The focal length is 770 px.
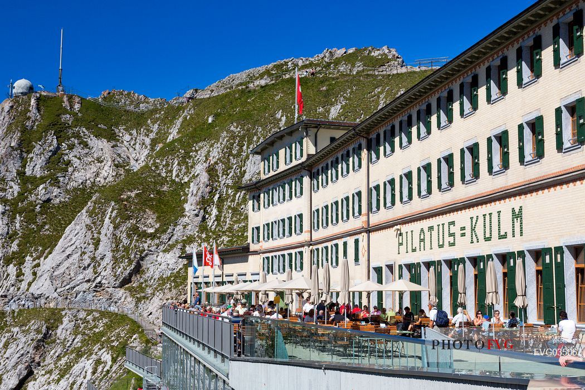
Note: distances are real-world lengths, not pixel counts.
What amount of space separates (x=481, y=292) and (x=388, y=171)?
12826 millimetres

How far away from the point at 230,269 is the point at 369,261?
1252 inches

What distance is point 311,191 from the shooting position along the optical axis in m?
58.0

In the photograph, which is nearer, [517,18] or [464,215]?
[517,18]

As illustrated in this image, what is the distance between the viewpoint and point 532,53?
90.4 feet

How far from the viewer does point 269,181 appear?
66.9 meters

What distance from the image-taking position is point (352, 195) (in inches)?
1891

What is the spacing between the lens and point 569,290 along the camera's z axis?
80.9 feet

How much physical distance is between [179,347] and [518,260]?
18.3 m

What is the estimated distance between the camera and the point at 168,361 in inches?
1706

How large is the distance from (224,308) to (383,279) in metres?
9.59

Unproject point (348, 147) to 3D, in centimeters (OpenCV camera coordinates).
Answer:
(359, -303, 4906)

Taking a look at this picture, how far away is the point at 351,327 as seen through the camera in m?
27.6

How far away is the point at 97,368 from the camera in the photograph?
75375 millimetres

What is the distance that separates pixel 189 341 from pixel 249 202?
131 feet

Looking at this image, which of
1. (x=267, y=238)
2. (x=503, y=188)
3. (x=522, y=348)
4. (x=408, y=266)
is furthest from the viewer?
(x=267, y=238)

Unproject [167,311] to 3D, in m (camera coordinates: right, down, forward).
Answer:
(-7.38, 6.88, 45.22)

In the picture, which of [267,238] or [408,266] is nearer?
[408,266]

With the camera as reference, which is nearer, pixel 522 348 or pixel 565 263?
pixel 522 348

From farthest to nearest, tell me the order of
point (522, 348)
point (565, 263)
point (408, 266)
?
point (408, 266) → point (565, 263) → point (522, 348)

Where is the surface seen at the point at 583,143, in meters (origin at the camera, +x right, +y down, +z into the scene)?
(9.15, -1.63, 24.08)

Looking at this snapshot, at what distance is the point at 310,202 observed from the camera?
191ft

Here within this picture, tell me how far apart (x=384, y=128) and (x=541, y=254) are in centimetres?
1780
